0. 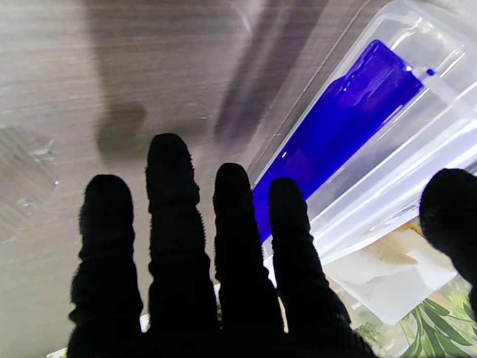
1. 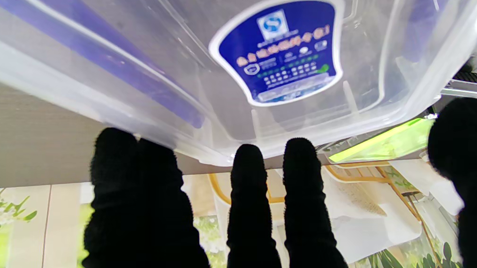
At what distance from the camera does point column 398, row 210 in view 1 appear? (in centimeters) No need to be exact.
Somewhere near 60 cm.
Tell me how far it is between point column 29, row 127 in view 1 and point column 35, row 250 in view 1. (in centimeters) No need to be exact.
Roughly 22 cm.
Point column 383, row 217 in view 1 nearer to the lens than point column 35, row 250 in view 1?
No
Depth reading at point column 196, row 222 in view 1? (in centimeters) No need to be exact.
Point column 196, row 222 in view 1 sits about 44 cm away.
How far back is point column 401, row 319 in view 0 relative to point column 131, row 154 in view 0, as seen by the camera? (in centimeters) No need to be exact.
by 40 cm
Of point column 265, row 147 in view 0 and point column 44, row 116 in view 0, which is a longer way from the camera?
Point column 265, row 147 in view 0 is more distant.
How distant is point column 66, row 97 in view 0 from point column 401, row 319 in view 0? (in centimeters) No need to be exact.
Best guess: 66 cm.
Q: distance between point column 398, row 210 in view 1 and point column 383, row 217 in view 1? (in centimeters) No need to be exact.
6 cm
